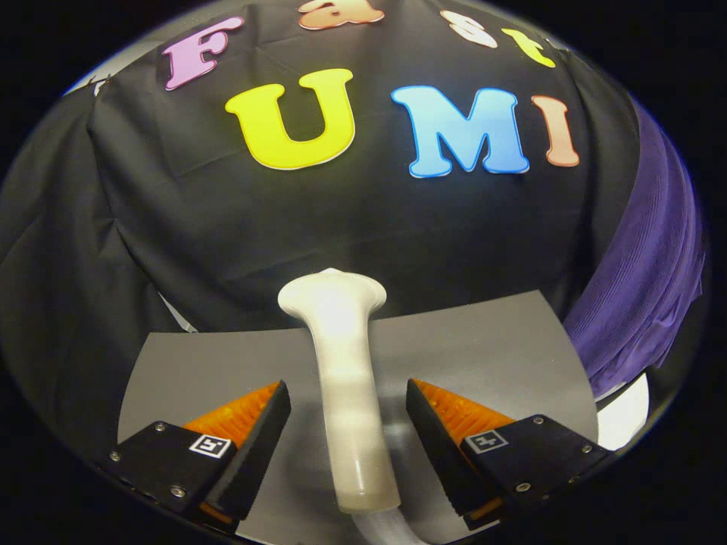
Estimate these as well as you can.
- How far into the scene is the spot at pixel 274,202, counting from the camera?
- 0.564 m
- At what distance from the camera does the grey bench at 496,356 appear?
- 0.199 m
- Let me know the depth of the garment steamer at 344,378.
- 0.160 m
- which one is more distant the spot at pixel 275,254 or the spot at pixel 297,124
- the spot at pixel 275,254
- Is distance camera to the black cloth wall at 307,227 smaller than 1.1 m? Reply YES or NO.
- YES
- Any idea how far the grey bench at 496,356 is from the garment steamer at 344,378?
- 0.145 m
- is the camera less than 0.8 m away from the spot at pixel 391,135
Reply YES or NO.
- YES
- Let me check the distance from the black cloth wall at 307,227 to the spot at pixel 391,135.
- 0.340 m
